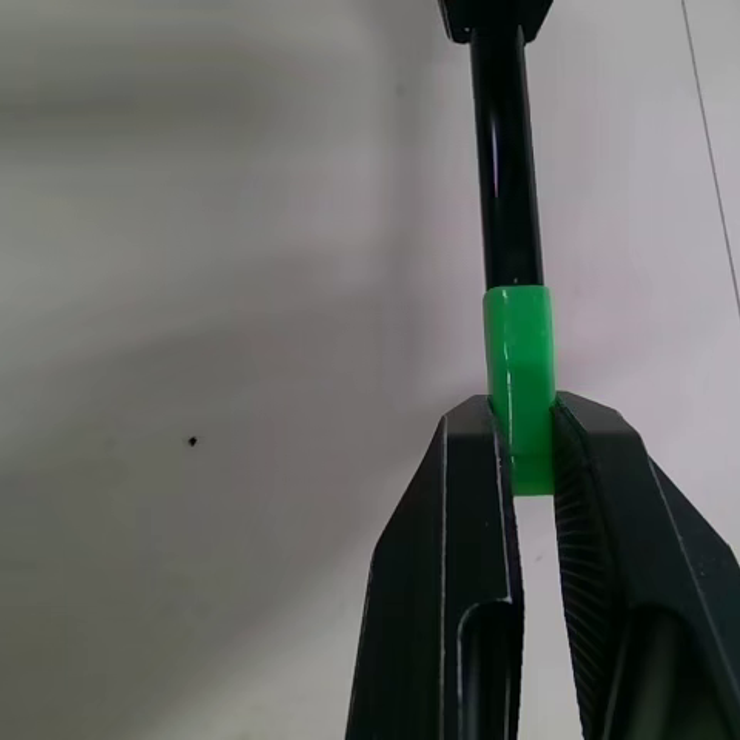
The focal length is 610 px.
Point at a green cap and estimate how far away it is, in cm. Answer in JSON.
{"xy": [520, 363], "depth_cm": 9.6}
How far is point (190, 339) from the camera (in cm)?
12.2
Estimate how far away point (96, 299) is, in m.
0.113
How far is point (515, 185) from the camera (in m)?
0.106
